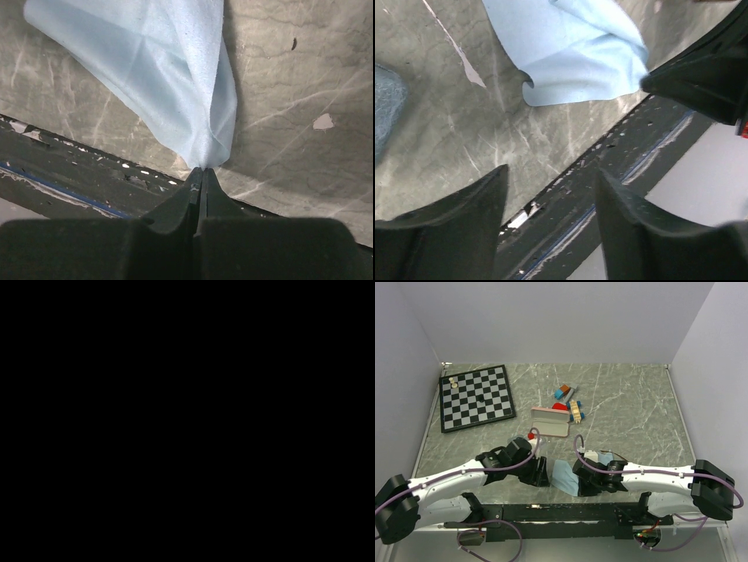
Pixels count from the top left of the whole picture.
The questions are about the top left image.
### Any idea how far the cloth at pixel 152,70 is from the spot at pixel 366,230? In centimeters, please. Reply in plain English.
The vector from the cloth at pixel 152,70 to the spot at pixel 366,230 has a length of 15.6 cm.

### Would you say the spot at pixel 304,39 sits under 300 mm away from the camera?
yes

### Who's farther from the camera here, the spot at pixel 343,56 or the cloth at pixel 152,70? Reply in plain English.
As for the spot at pixel 343,56 and the cloth at pixel 152,70, the farther away is the cloth at pixel 152,70.

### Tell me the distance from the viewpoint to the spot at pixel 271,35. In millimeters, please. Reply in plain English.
The spot at pixel 271,35 is at a depth of 109 mm.

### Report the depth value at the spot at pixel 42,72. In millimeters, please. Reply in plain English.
The spot at pixel 42,72 is at a depth of 180 mm.

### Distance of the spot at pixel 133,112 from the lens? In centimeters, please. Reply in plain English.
The spot at pixel 133,112 appears at a camera distance of 16.5 cm.

